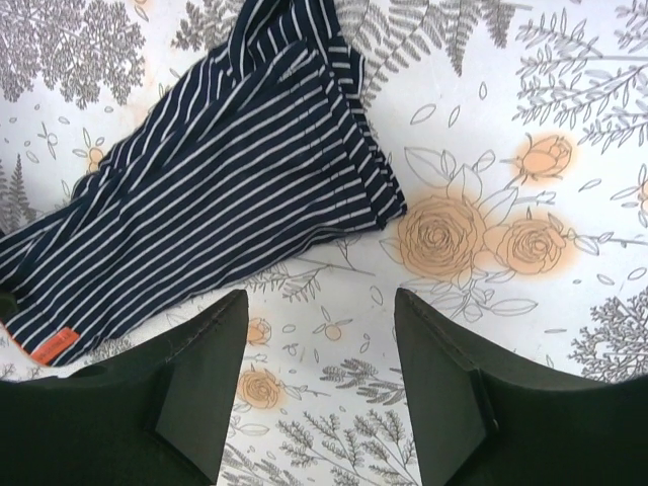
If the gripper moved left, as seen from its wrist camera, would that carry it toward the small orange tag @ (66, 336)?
Yes.
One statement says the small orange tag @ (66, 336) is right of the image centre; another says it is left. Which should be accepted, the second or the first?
The second.
